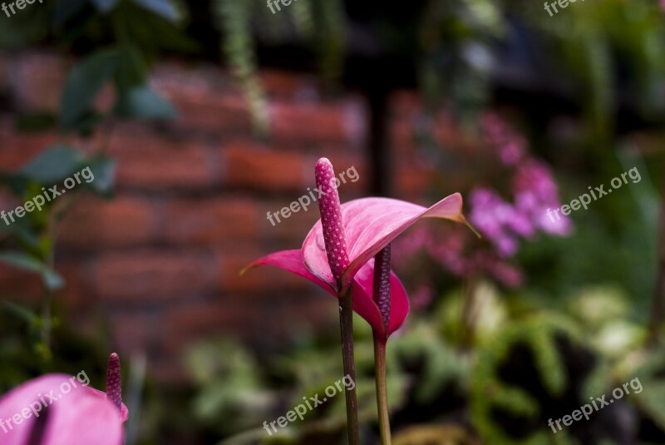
(1) What distance is the red brick @ (x=150, y=276) from the camera at?
[A] 0.40 meters
[B] 0.80 meters
[C] 1.58 meters
Solution: C
(2) Whats the length of the red brick @ (x=150, y=276)
[A] 0.53 meters
[B] 0.33 meters
[C] 0.20 meters
Solution: C
